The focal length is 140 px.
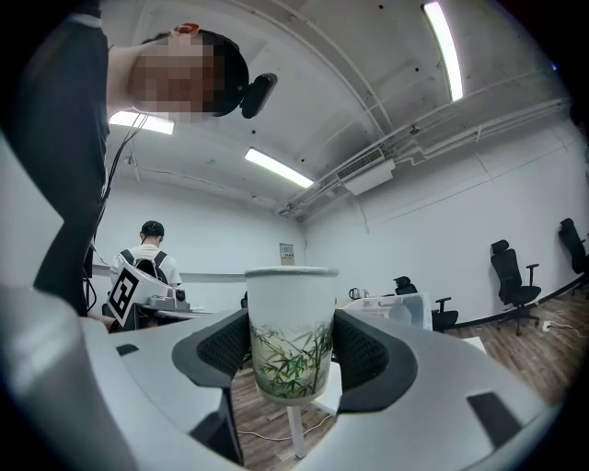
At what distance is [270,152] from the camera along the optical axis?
2364 mm

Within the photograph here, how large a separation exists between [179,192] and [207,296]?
2043mm

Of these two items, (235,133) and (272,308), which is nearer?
(272,308)

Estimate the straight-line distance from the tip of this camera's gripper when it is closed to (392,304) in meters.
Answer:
0.929

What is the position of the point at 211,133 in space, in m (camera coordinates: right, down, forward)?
(-1.254, -1.549, 1.629)

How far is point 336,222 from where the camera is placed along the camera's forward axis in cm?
347.6

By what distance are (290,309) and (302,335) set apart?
0.018 meters

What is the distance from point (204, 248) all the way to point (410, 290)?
142.45 inches

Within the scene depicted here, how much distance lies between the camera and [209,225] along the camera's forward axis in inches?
96.97

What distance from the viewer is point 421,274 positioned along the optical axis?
6.374ft

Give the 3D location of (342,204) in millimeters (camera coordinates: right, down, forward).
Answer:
(1232, -812, 3393)

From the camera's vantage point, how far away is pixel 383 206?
2.649 m

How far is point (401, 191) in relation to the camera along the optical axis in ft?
7.792

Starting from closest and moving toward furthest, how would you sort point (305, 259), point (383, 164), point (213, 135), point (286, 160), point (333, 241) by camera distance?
1. point (213, 135)
2. point (383, 164)
3. point (286, 160)
4. point (333, 241)
5. point (305, 259)

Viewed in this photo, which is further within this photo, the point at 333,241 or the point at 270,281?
the point at 333,241

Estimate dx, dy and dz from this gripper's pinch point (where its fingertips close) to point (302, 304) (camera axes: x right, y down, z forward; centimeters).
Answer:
(1.1, -1.5, -3.5)

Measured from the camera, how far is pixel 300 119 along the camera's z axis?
1827 mm

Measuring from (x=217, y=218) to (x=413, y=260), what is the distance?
12.772ft

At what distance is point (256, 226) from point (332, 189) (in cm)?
208.5

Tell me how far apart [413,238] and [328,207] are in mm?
2215

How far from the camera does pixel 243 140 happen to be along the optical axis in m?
2.013

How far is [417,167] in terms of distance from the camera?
2.119 m

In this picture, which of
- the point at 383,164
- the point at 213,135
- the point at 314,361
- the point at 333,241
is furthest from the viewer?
the point at 333,241

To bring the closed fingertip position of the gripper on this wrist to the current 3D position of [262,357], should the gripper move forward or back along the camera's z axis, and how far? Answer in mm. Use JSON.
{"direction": "back", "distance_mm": 36}

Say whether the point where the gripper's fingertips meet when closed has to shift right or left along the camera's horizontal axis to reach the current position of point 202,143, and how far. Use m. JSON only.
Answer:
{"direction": "left", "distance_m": 1.505}

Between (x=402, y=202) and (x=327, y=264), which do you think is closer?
(x=402, y=202)

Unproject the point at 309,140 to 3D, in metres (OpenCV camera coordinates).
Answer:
(0.274, -1.741, 2.215)
